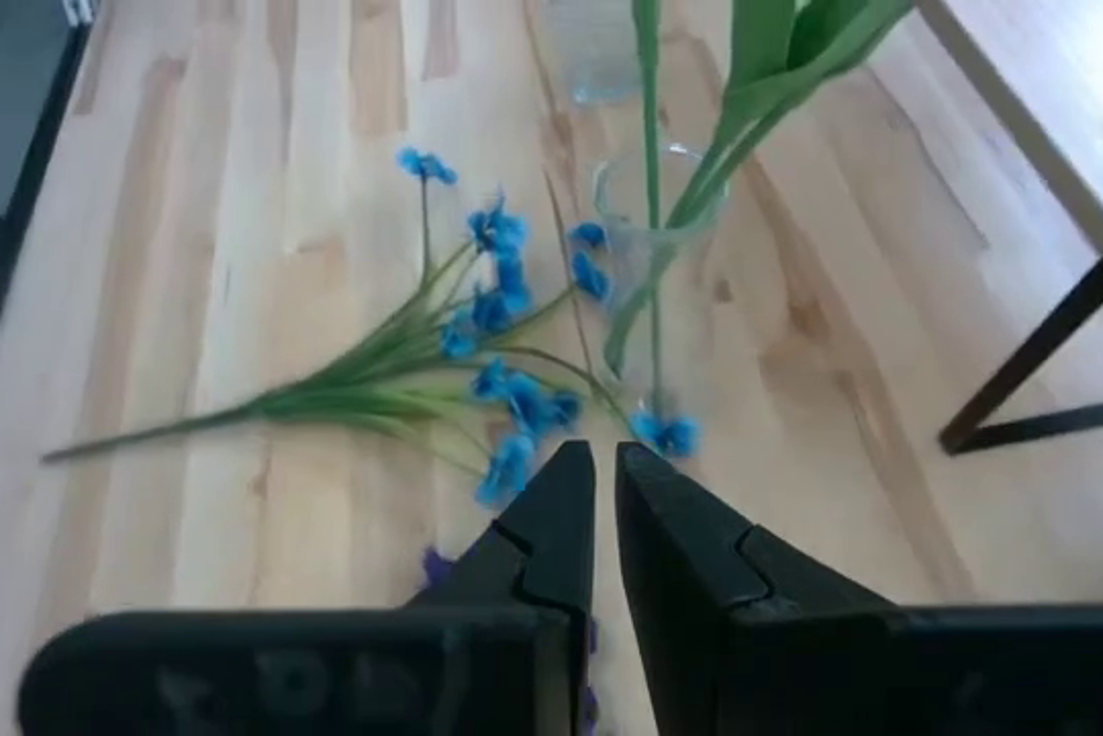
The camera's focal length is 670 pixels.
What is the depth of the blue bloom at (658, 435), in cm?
33.0
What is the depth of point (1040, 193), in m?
0.376
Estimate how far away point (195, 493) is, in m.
0.344
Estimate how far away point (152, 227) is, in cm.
44.3
